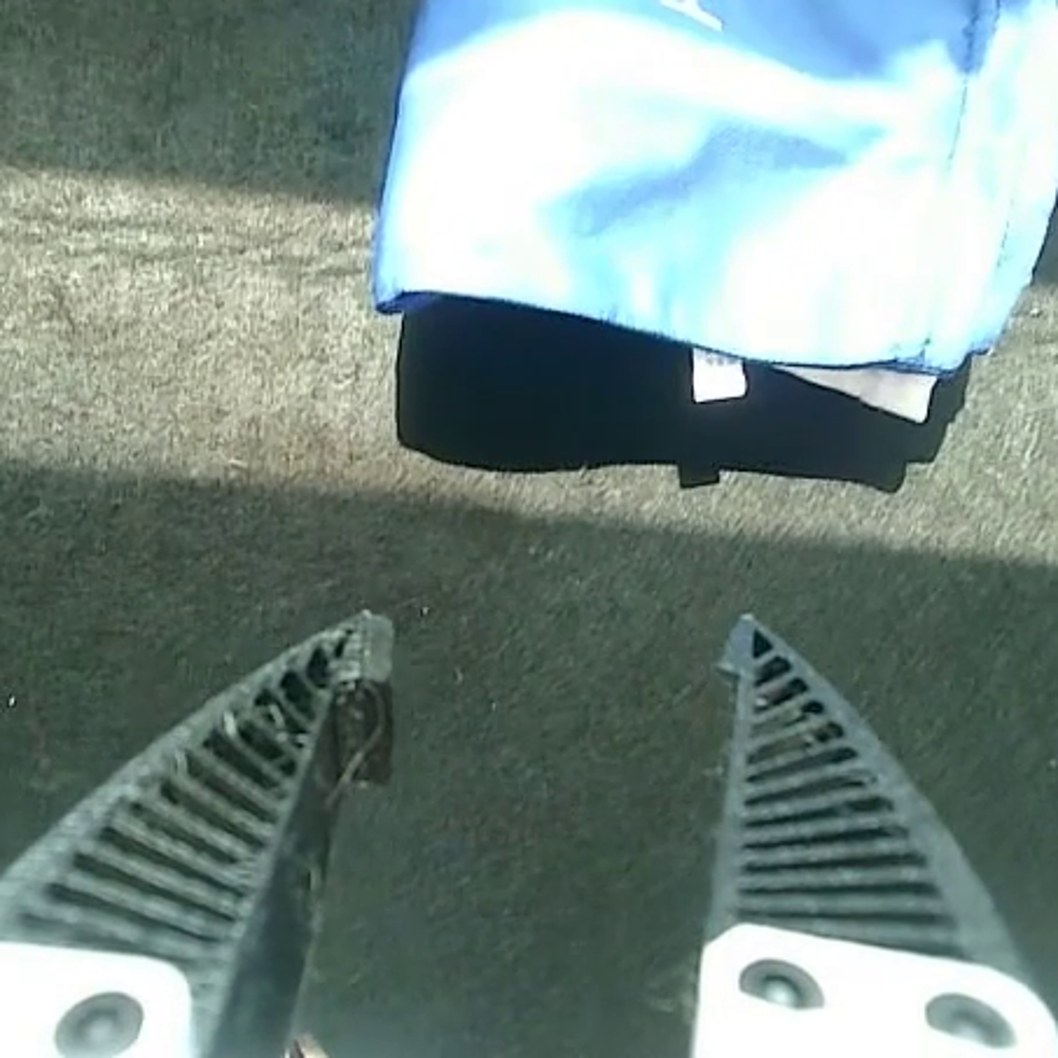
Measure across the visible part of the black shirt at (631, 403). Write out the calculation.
Actual span ≈ 17.3 cm
Endpoints: (396, 375), (941, 441)
Span in pixels = √((941 - 396)² + (441 - 375)²) = 549 px
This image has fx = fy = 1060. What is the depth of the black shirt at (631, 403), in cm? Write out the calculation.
Distance from the camera = focal length × actual span / span in pixels = 1060 × 17.3 / 549 = 33.4 cm
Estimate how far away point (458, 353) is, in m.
0.311
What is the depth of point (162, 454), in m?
0.294
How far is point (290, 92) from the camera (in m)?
0.316
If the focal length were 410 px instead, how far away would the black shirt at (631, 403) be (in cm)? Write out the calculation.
Distance from the camera = focal length × actual span / span in pixels = 410 × 17.3 / 549 = 12.9 cm
